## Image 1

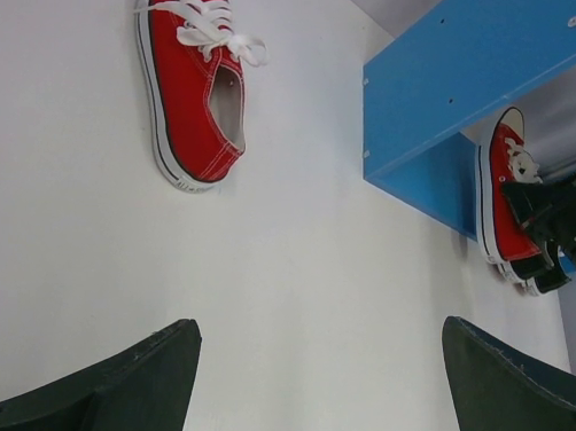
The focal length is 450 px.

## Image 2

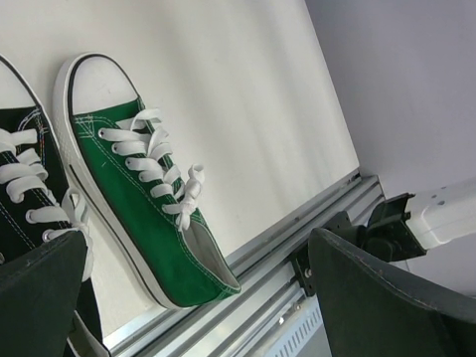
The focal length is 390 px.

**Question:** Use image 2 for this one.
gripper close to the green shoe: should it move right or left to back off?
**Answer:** right

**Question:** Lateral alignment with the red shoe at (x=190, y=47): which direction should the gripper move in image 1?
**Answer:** left

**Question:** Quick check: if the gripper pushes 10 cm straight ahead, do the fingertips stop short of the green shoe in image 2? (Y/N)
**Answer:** Y

